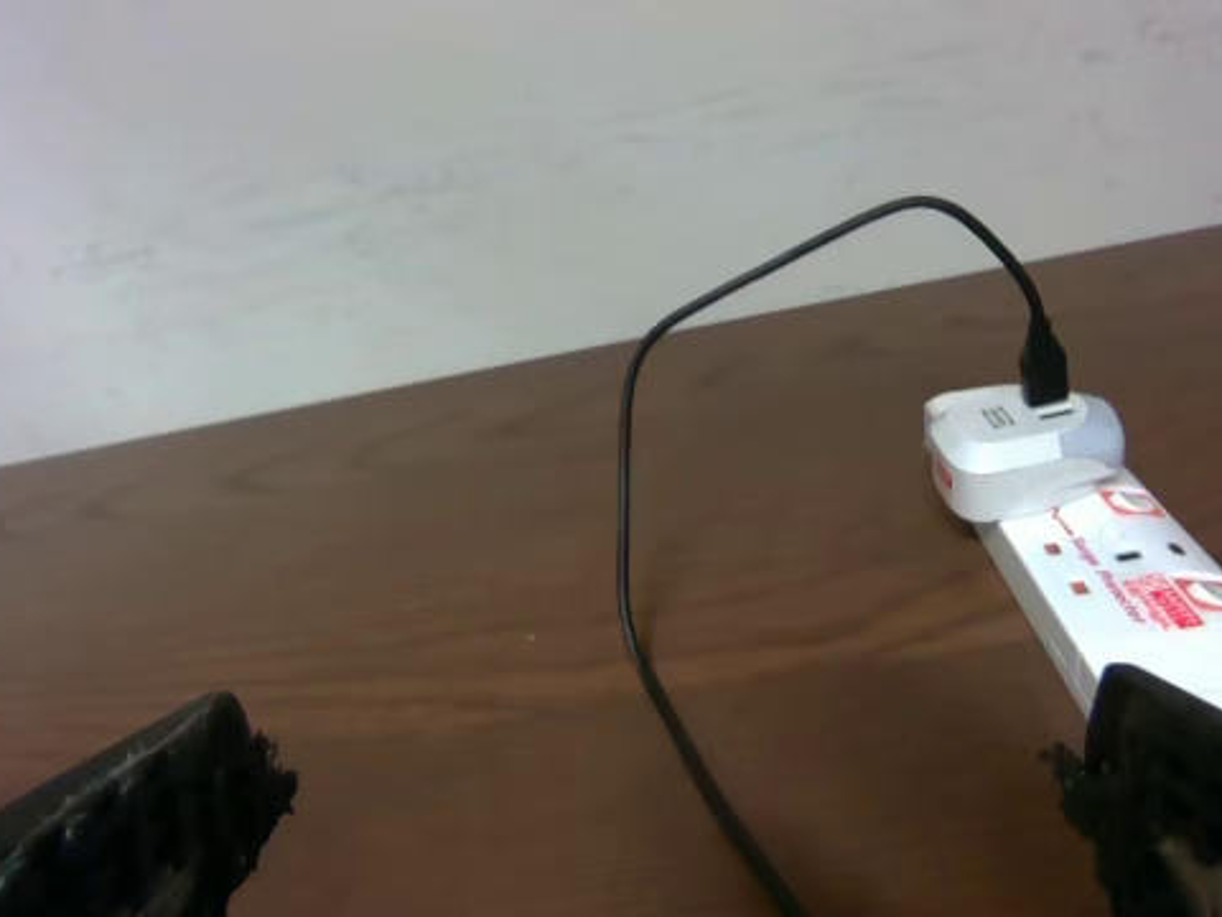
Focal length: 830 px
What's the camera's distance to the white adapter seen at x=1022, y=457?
31.6 cm.
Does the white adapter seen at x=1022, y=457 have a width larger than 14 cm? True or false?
False.
